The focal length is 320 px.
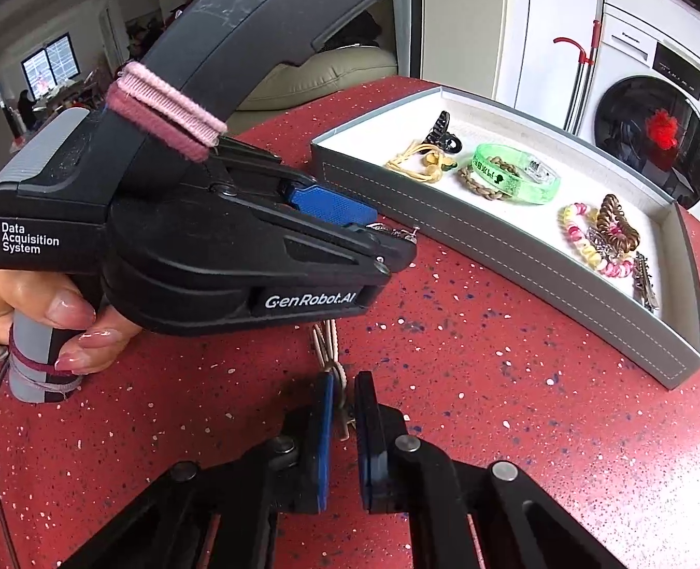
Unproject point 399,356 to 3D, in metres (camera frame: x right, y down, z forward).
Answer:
(0.022, 0.032, 0.141)

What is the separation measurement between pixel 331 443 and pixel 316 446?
47mm

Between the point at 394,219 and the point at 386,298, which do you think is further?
the point at 394,219

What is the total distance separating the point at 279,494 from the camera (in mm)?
63

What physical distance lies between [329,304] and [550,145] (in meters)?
0.31

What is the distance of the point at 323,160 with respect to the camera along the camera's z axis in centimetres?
20.2

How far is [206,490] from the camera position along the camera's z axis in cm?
5.9

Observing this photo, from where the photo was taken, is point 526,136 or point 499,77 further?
point 499,77

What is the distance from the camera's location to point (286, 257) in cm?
7.9

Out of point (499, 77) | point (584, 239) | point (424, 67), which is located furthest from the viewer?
point (424, 67)

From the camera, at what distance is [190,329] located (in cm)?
6.7

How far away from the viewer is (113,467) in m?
0.10

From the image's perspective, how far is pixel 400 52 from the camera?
2.858 feet

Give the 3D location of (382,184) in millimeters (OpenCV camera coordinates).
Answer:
(19, -60, 183)

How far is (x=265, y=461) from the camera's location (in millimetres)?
68

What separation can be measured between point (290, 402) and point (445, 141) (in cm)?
23.4

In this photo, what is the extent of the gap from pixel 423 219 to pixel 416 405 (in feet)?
0.35

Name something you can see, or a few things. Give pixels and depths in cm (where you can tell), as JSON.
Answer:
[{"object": "pendant", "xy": [394, 231]}, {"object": "beige hair tie", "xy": [331, 351]}, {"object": "tray", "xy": [505, 265], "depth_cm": 16.1}]
